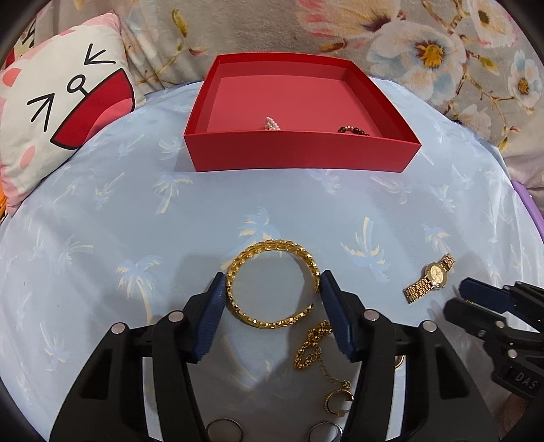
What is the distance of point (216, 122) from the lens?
0.239 m

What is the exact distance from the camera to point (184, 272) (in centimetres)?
12.9

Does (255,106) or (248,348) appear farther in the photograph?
(255,106)

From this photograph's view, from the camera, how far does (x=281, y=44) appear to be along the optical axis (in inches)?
11.26

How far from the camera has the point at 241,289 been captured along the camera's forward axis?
0.410 ft

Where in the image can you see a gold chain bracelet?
[313, 347]

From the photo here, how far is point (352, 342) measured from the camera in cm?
6.5

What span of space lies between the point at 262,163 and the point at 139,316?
16.6cm

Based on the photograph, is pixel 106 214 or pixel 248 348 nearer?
pixel 248 348

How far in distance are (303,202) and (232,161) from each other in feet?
0.251

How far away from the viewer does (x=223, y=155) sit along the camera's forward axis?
0.181 meters

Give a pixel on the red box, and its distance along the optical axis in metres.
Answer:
(299, 153), 0.186 metres

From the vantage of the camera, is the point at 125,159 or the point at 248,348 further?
the point at 125,159

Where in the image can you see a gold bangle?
(275, 247)

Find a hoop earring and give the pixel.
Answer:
(338, 403)

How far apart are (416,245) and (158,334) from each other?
19.3 cm

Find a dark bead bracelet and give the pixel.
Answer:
(354, 130)

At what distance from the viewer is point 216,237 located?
14.9 centimetres

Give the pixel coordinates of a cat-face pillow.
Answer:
[68, 112]

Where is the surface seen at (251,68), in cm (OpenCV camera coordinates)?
(-3.6, -26.9, 29.8)

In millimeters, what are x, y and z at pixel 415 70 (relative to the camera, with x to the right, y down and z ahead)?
(280, -293, 254)

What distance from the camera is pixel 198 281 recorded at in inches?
4.95

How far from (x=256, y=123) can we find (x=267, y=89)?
0.324 feet
